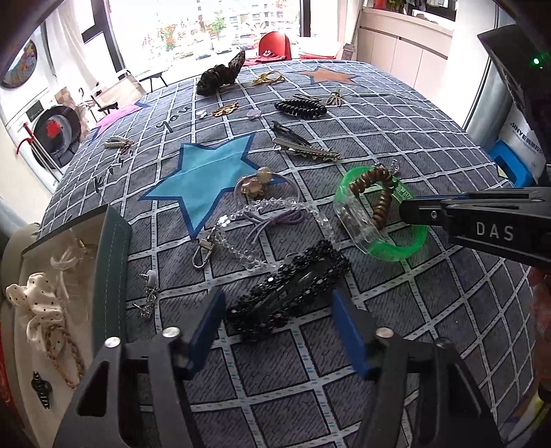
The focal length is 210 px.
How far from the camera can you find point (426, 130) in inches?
8.94

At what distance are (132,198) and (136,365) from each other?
0.18 meters

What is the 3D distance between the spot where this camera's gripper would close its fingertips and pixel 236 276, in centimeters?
2.9

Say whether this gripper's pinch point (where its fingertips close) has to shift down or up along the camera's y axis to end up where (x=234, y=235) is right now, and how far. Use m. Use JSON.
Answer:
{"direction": "up", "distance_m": 0.035}

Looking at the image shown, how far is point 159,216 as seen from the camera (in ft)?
0.54

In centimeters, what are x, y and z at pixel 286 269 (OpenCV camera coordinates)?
(0.5, 2.0, 12.8)

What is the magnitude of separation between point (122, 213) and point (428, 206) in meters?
0.26

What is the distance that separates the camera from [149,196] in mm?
177

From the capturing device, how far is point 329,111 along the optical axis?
0.24m

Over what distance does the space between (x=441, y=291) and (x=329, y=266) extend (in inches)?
3.60

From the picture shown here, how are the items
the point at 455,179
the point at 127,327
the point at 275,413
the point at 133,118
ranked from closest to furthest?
1. the point at 275,413
2. the point at 127,327
3. the point at 455,179
4. the point at 133,118

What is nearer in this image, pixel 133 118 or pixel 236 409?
pixel 236 409

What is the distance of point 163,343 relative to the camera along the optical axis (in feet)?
0.21

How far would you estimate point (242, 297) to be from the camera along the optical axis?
0.12m

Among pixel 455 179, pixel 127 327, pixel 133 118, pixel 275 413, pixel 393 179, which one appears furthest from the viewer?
pixel 133 118

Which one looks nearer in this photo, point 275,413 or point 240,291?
point 275,413

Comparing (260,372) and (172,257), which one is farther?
(172,257)

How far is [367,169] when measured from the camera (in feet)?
0.49

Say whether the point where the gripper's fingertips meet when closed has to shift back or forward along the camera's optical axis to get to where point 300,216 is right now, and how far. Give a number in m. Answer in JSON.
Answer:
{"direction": "forward", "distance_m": 0.026}

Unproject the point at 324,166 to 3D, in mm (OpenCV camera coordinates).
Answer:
(43, -63, 184)

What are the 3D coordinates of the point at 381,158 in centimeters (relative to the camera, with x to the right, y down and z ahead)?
(10.5, -7.9, 18.9)

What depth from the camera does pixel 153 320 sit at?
0.395 ft

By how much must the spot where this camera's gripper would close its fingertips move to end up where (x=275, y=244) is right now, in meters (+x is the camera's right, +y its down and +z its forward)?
(-0.001, -0.029, 0.016)

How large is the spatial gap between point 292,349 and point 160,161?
0.23 metres

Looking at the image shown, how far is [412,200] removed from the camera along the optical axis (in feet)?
0.42

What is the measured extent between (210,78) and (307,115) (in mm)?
191

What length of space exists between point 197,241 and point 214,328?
75 millimetres
